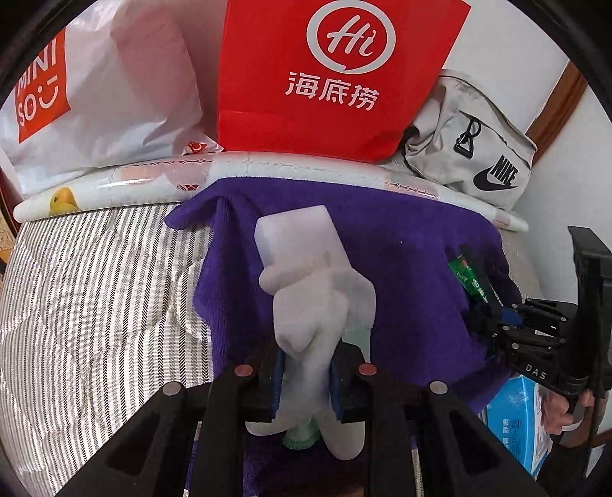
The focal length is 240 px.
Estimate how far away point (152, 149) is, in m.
0.159
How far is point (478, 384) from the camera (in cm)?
15.4
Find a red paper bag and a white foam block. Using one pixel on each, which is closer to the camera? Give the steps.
Red paper bag: pixel (325, 77), depth ≈ 17.1 cm
White foam block: pixel (302, 241), depth ≈ 14.8 cm
Compare the depths: 14.8 < 17.1
Answer: white foam block
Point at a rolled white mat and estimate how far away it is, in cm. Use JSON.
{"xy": [115, 187], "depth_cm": 14.7}
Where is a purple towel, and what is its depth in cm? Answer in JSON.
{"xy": [413, 237], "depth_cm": 22.9}
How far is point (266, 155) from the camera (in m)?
0.193
